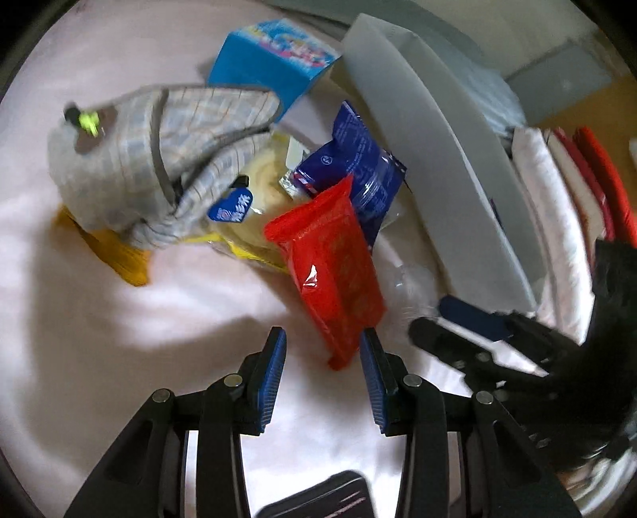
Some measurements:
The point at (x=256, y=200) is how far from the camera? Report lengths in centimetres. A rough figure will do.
Somewhere near 12 cm.

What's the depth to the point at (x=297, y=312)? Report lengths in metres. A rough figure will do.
Estimated at 0.15 m.

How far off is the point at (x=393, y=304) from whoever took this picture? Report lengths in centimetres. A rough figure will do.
The point at (x=393, y=304) sits about 19 cm away.

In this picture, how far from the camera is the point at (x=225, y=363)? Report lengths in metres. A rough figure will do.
Around 0.12 m.

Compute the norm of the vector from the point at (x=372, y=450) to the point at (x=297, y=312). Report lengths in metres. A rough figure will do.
Close to 0.12 m.

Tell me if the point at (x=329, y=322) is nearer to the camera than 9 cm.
No

